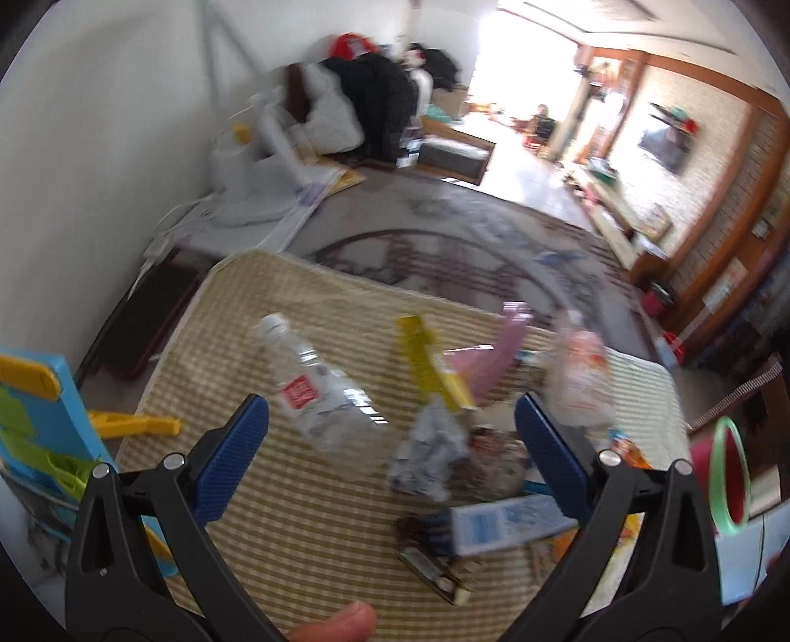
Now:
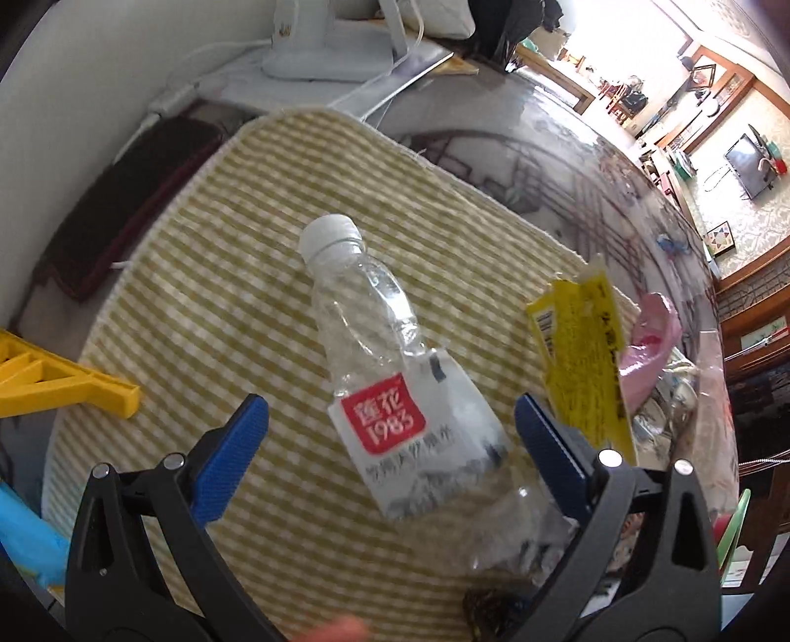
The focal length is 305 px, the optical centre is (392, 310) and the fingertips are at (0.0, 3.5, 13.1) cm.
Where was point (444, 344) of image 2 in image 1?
[343, 370]
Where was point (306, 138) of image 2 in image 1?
[250, 271]
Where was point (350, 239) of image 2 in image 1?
[281, 324]
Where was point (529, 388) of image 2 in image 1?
[407, 387]
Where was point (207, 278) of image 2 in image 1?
[211, 358]
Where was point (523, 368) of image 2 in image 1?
[397, 376]
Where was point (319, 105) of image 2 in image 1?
[254, 247]
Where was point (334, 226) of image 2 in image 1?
[272, 320]
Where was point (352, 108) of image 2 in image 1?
[275, 242]
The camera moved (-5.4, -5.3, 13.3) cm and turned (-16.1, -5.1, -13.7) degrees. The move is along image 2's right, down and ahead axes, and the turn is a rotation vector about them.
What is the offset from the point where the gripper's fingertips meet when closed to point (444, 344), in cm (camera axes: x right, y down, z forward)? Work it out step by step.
In image 1: (343, 370)
Lens distortion: small
Corrected for the turn = (343, 370) rotated by (16.1, 5.1, 13.7) degrees = (368, 274)
Disparity in x = 368 - 444 = -76 px
Pixels from centre = 368 - 392 = -24 px
Depth = (focal length · move right - pixels from centre · move ahead) / disparity = (305 · (-5.4) - (-24) · 13.3) / (-76) = (-1647 - (-319.2)) / (-76) = -1327.8 / (-76) = 17.5 cm
Right of the camera = (x - centre x) · depth / focal length = (444 - 392) · 17.5 / 305 = 3.0 cm
Down from the camera = (y - centre y) · depth / focal length = (344 - 310) · 17.5 / 305 = 2.0 cm
From the fingertips = (right, down, depth) - fingertips = (3.0, 2.0, 17.5) - (0.0, 3.5, 13.1) = (3.0, -1.5, 4.4) cm
Between the fingers? no
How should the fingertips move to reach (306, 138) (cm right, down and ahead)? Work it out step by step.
In image 1: (250, 271)
Lens distortion: too large to triangulate
Estimated depth ≈ 19.0 cm
Right of the camera ≈ -6.3 cm
Down from the camera ≈ -12.5 cm
From the fingertips = (right, down, depth) - fingertips = (-6.3, -12.5, 19.0) - (0.0, 3.5, 13.1) = (-6.3, -16.0, 5.9) cm
Between the fingers? no
